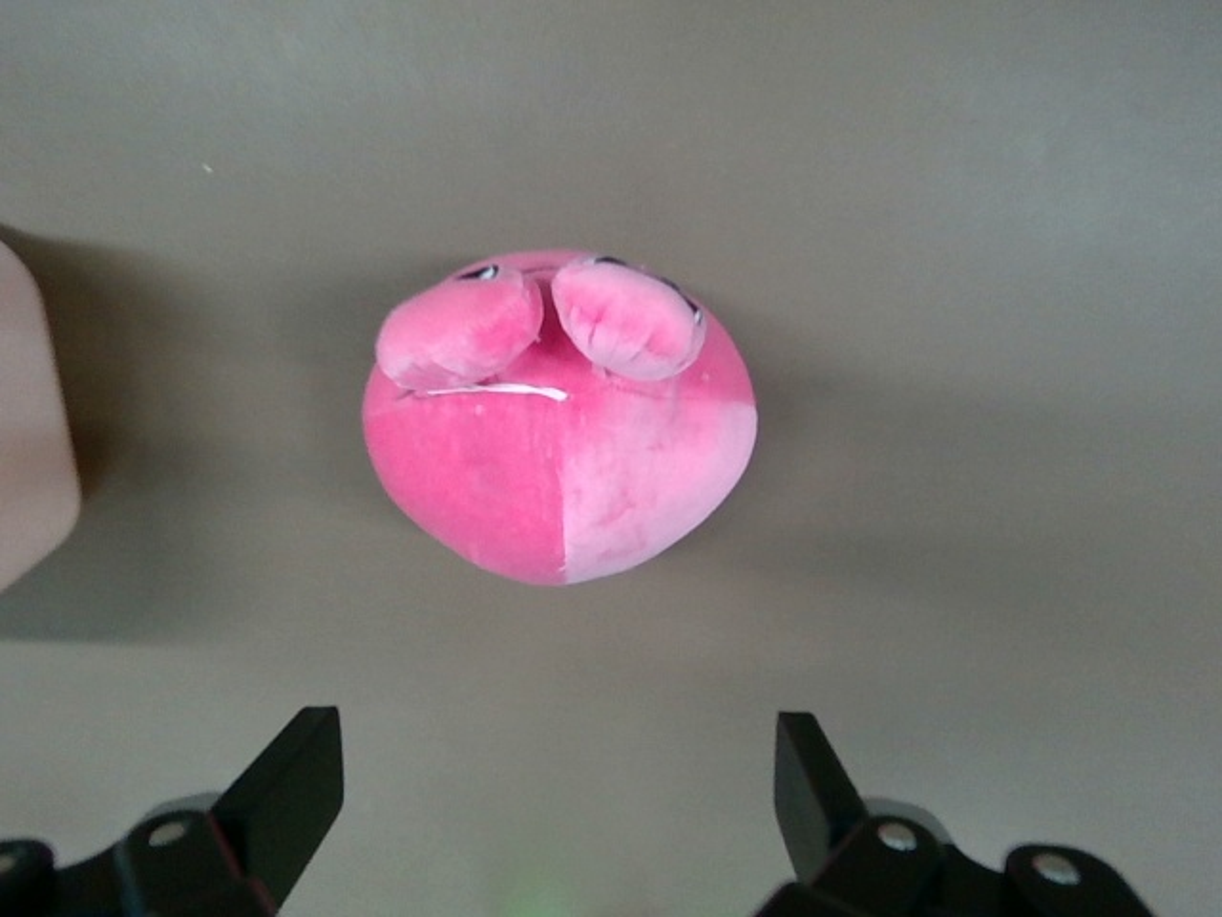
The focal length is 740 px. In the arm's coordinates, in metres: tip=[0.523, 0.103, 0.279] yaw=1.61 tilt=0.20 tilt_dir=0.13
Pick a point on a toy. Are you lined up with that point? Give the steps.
Toy: at (562, 405)
Going straight down, the gripper lands at: (578, 500)
Gap right in the image ≈ -0.005 m
Gap up in the image ≈ 0.040 m
Image right, in the arm's axes = (cos(yaw), sin(yaw)) = (cos(1.61), sin(1.61)) = (-0.039, 0.999)
Image up, in the arm's axes = (-sin(yaw), cos(yaw)) = (-0.999, -0.039)
Move = gap right × image right + gap up × image up = -0.005 × (-0.039, 0.999) + 0.040 × (-0.999, -0.039) = (-0.040, -0.007) m
New position = tip + move = (0.523, 0.103) + (-0.040, -0.007) = (0.483, 0.096) m
Length of the move = √((-0.040)² + (-0.007)²) = 0.041 m
Lined up (within 0.02 m)? 0.041 ≥ 0.02, so no
